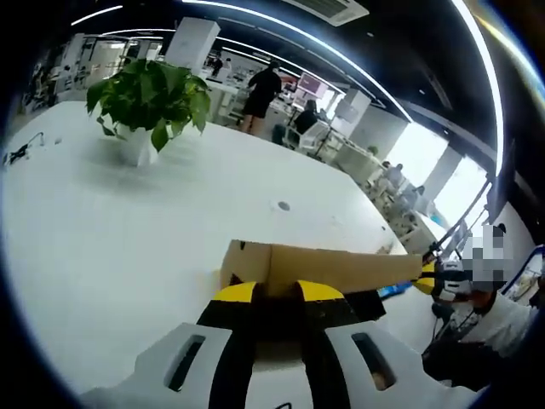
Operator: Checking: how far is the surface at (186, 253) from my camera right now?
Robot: roughly 296 mm
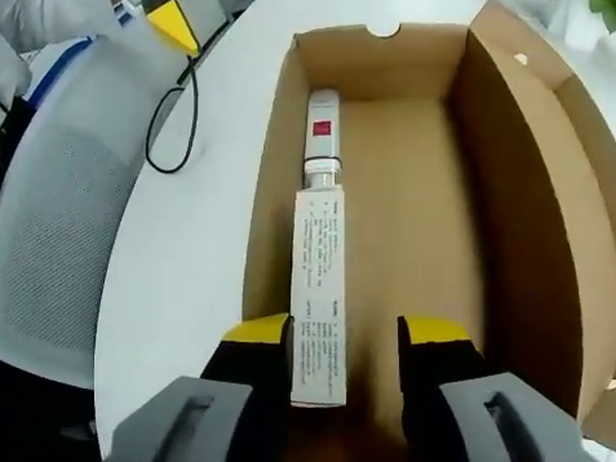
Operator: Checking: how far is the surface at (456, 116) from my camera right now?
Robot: roughly 214 mm
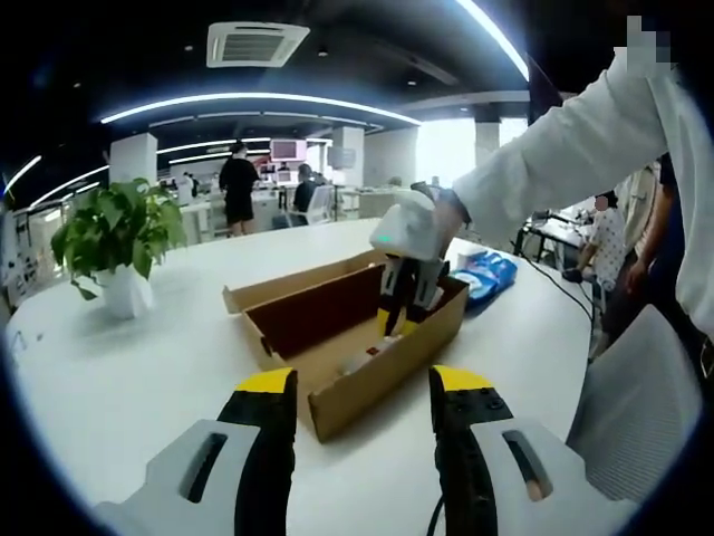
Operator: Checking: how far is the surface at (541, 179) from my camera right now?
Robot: roughly 211 mm
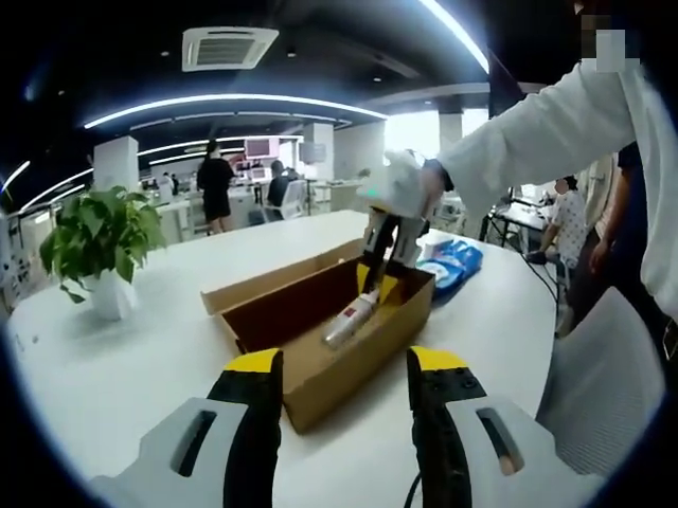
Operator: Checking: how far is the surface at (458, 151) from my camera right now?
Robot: roughly 254 mm
